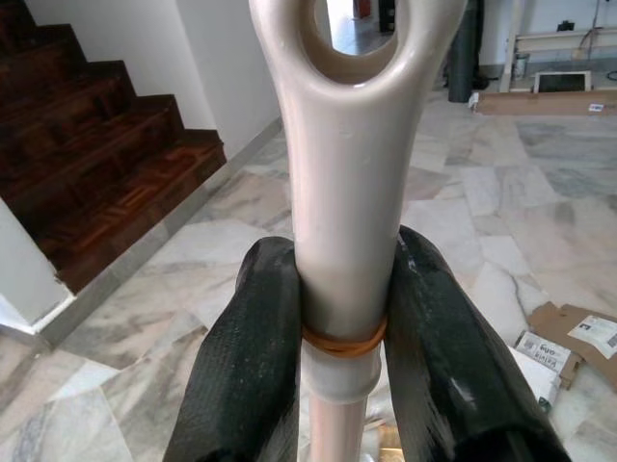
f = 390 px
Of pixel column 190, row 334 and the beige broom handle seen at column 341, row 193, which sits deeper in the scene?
Pixel column 190, row 334.
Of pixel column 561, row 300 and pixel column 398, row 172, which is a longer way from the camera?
Pixel column 561, row 300.
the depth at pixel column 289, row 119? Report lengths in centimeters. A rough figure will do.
7 centimetres.
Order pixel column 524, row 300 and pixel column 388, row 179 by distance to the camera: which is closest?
Pixel column 388, row 179.
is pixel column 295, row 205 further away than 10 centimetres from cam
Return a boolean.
False
